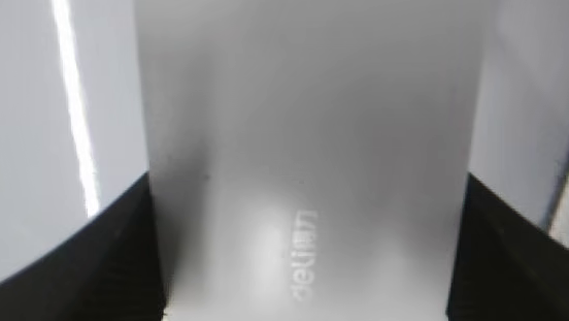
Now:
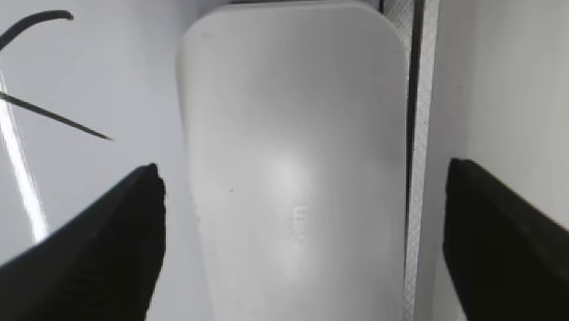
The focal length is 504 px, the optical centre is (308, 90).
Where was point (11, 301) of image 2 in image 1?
on the gripper
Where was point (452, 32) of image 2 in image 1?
out of view
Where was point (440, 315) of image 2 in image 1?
out of view
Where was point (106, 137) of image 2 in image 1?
out of view
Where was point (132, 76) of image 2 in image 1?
out of view
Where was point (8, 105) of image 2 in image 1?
out of view
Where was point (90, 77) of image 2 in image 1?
out of view
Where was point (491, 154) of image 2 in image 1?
out of view
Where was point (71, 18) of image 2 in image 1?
out of view
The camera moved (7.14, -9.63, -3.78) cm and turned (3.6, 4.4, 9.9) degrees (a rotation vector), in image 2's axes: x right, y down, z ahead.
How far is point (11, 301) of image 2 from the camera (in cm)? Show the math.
In image 1: it moves with the camera, so can't triangulate
Depth by eye ~ 6.9 cm
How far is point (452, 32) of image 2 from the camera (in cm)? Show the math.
In image 1: out of view, so can't triangulate
Depth by eye ~ 16.3 cm
